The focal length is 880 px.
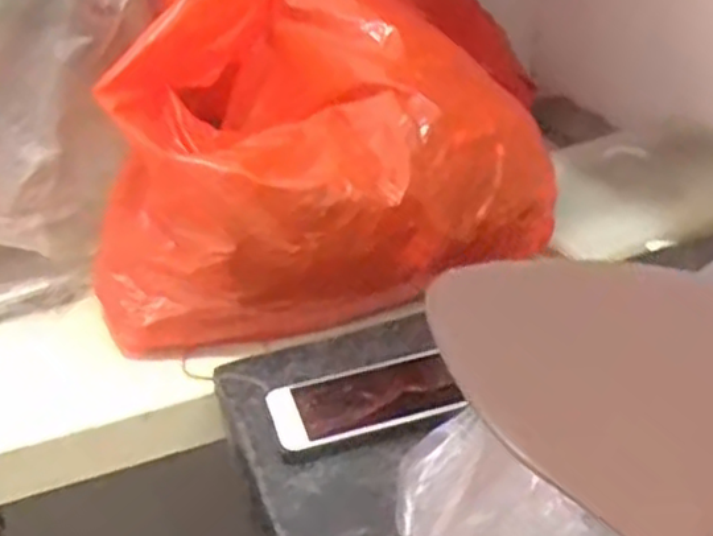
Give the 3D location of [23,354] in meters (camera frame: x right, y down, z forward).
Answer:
(-0.279, 0.072, 0.739)

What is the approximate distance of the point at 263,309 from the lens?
2.046 feet

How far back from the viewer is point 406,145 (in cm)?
62.4

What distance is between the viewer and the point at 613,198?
77.3 cm

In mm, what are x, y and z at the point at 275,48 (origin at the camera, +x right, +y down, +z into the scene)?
(-69, -187, 740)

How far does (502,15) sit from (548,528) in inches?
37.12

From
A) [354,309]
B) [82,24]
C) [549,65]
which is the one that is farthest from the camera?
[549,65]

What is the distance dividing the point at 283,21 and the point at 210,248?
0.773 ft

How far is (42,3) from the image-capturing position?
2.207 ft

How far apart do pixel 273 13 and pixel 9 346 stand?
354 mm

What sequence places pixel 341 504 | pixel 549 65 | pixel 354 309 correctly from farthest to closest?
pixel 549 65 → pixel 354 309 → pixel 341 504

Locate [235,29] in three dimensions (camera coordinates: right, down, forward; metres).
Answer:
(-0.096, -0.190, 0.695)

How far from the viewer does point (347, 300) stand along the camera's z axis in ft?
2.09

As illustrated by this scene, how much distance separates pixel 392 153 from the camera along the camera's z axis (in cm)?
62.1

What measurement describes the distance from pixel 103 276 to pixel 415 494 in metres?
0.37

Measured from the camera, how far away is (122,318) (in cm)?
66.3

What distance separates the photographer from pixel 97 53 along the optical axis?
0.71 m

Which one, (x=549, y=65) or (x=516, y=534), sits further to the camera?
(x=549, y=65)

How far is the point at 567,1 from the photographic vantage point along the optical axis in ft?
3.64

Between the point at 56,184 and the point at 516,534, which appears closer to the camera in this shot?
the point at 516,534

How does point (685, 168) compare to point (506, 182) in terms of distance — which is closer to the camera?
point (506, 182)

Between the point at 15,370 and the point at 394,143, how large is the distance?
14.89 inches

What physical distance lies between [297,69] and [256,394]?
30.9cm
